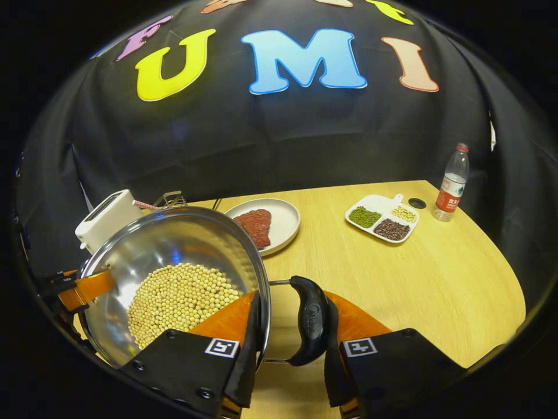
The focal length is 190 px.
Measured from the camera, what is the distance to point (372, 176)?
58.3 cm

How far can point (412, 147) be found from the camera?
49.7 cm

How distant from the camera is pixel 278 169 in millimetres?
600

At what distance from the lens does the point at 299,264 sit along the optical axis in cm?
33.9

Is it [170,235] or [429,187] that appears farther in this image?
[429,187]

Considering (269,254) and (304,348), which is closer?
(304,348)

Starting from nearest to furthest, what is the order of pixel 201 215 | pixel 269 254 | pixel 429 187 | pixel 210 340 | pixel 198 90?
1. pixel 210 340
2. pixel 201 215
3. pixel 269 254
4. pixel 198 90
5. pixel 429 187

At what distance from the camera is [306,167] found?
0.589m

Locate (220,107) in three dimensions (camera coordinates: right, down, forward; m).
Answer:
(-0.185, -0.356, 0.478)

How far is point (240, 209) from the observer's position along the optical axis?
0.491 m

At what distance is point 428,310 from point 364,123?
57.7 centimetres

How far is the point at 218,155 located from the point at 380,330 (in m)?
0.636

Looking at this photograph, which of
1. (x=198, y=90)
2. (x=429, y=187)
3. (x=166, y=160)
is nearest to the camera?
(x=198, y=90)

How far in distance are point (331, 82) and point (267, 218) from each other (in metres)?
0.488

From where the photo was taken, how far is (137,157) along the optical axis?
1.775 ft

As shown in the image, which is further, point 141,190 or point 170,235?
point 141,190

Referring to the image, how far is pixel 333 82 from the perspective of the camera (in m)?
0.415

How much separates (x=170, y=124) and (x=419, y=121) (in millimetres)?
857

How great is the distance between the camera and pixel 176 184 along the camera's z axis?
2.105ft

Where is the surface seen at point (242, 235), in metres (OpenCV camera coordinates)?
(-0.033, 0.027, 0.164)

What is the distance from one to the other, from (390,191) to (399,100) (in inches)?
14.02

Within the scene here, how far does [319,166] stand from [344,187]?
11.5 centimetres

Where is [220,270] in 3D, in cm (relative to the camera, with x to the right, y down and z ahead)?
(-6.9, 8.0, 20.0)
